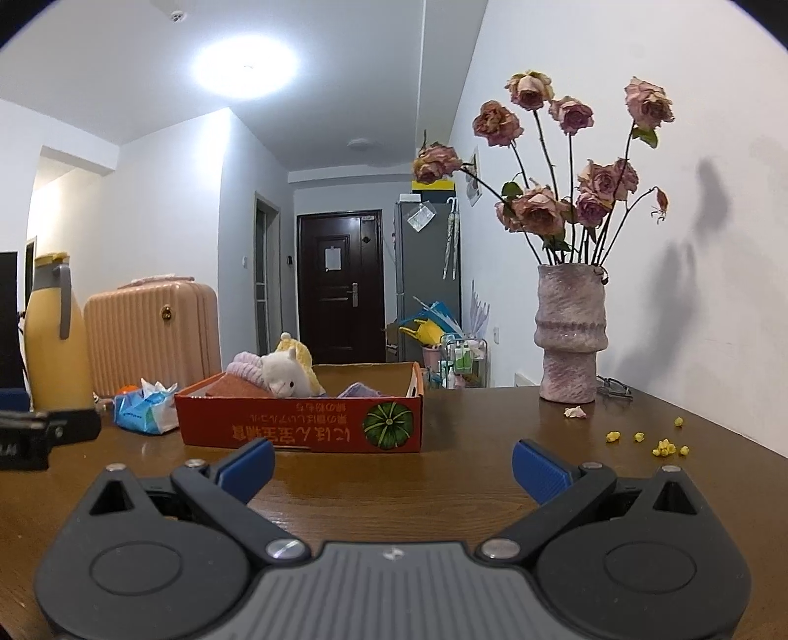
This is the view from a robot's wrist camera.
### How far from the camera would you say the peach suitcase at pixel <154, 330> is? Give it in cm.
58.5 centimeters

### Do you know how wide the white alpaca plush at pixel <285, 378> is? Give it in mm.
51 millimeters

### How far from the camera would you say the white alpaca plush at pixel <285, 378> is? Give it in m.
0.422 meters

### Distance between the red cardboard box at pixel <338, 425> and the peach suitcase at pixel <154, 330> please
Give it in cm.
44.0 centimeters

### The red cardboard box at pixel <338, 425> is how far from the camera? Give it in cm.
42.2 centimeters

